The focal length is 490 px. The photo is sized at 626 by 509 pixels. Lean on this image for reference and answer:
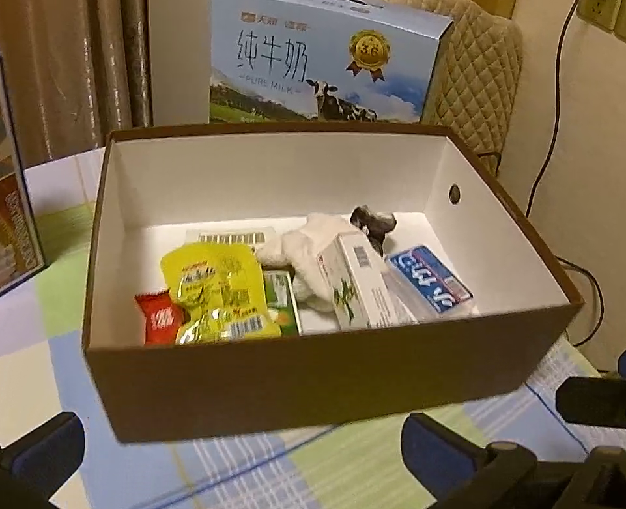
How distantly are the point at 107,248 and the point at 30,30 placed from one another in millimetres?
1201

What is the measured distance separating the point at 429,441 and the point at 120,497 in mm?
255

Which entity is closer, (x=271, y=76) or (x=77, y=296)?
(x=77, y=296)

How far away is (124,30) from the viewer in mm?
1221

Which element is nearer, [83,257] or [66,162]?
[83,257]

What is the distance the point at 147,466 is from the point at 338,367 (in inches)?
5.97

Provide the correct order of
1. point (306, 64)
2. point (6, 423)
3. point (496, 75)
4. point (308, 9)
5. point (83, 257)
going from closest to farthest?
point (6, 423), point (83, 257), point (308, 9), point (306, 64), point (496, 75)

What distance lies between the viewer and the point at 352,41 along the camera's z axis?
500mm

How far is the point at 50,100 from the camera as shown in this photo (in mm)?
1290

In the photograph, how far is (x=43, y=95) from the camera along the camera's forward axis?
127.9 centimetres

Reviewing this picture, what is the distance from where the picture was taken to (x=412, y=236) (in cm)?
53.1

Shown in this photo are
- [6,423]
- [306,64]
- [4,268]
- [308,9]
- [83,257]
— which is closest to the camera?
[6,423]

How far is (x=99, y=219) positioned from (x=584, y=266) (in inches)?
35.33

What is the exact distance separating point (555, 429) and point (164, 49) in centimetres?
122.4

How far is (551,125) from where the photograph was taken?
866mm

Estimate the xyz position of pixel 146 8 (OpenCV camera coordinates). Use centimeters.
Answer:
(-44.7, -71.5, 120.6)

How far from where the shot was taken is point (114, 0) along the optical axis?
1.12m

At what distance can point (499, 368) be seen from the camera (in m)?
0.35

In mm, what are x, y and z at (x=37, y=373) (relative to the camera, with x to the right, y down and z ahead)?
(-219, 93, 336)

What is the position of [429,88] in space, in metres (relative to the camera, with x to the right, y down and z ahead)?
(0.131, -0.181, 0.503)

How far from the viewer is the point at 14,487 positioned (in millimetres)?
67

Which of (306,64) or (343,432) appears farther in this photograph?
(306,64)

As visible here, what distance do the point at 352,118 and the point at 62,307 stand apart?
1.240 feet
